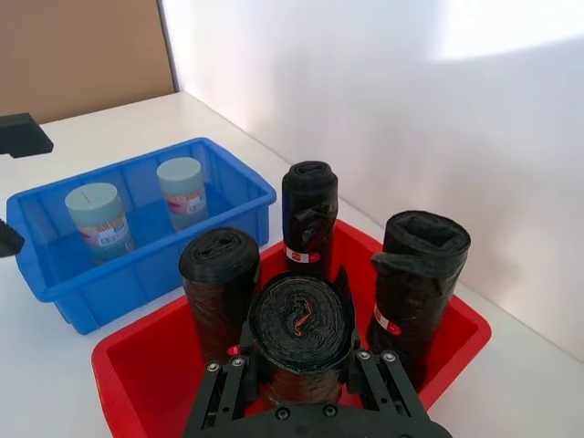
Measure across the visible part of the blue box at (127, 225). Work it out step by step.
Physical size ≈ 24.5 cm
Edge pixels: (24, 277), (246, 166)
Apparent size = √((246 - 24)² + (277 - 166)²) = 248 px
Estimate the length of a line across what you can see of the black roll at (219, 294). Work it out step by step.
Physical size ≈ 3.9 cm
Edge pixels: (189, 303), (257, 285)
Apparent size = √((257 - 189)² + (303 - 285)²) = 70 px
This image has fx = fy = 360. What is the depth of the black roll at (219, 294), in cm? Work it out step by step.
Distance from the camera = focal length · physical size / apparent size = 360 · 3.9 / 70 = 20.1 cm
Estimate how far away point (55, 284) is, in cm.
35.4
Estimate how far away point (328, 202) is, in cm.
26.0
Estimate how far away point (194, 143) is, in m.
0.49
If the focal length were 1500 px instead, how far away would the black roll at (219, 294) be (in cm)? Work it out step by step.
Distance from the camera = focal length · physical size / apparent size = 1500 · 3.9 / 70 = 83.6 cm
